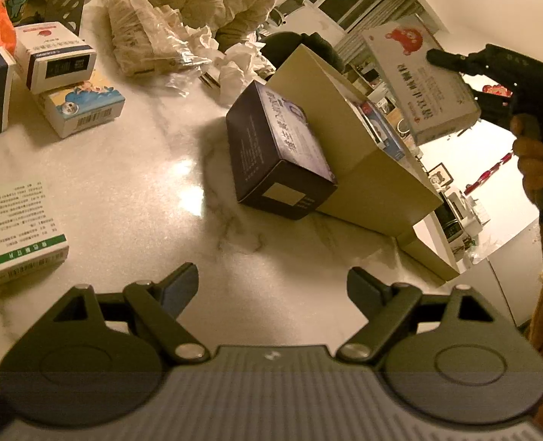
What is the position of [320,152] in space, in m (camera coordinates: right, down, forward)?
(0.052, -0.071, 0.290)

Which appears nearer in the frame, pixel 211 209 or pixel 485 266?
pixel 211 209

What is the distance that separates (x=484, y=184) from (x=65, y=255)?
2.849 metres

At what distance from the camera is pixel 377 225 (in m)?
0.415

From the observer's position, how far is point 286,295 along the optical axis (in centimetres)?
23.6

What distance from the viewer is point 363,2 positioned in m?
3.578

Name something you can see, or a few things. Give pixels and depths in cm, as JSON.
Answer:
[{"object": "plastic bag", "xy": [157, 40], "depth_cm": 25.4}, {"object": "dark purple box", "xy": [274, 150], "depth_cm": 23.5}, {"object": "open cardboard box", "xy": [365, 165], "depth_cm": 29.2}, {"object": "marble table", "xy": [127, 180], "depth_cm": 19.1}]

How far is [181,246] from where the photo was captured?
19.5 centimetres

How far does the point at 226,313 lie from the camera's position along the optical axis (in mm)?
188

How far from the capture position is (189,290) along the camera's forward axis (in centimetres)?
12.5

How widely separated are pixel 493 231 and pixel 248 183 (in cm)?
246.2

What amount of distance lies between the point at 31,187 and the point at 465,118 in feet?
1.115

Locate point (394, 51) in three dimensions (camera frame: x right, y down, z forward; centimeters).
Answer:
(12.3, -16.6, 22.5)

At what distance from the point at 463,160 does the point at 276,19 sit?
3.241 m

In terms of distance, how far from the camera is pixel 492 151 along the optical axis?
6.695 ft

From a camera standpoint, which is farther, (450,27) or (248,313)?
(450,27)

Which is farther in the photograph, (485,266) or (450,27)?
(450,27)

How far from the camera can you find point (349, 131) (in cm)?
30.1
